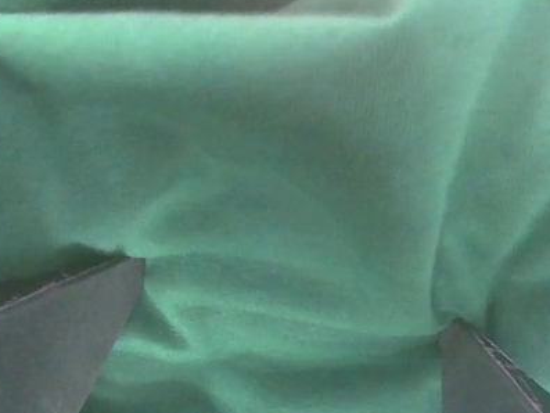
farther target (the green t-shirt at column 284, row 155, the spot at column 270, row 363) ... the spot at column 270, row 363
the spot at column 503, row 257 depth ... 13.2cm
viewer distance to the spot at column 82, row 165 ... 12.6cm
depth to the spot at column 528, row 104 ... 11.8cm
camera range to the spot at column 406, row 69 ... 11.2cm
the spot at column 503, row 257–the green t-shirt at column 284, row 155 distance ... 6.1cm
estimated 3D distance, the spot at column 528, row 104 to the spot at column 82, row 165 ... 10.2cm
